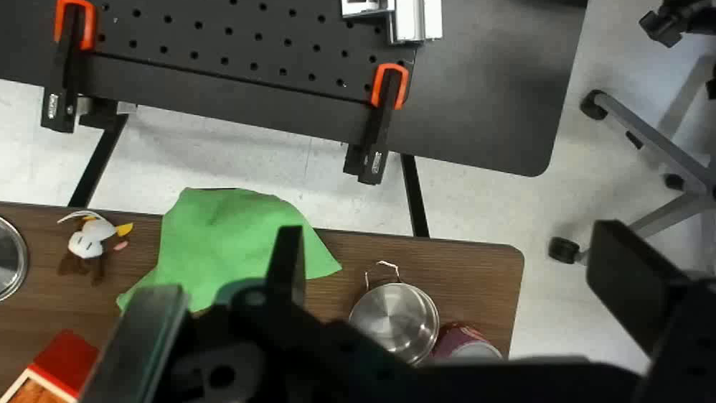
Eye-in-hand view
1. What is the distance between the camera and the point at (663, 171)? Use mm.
1285
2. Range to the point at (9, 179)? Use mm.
1137
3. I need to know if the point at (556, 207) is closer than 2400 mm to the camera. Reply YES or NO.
YES.
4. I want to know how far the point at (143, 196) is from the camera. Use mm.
1166
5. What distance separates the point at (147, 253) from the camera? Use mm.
546
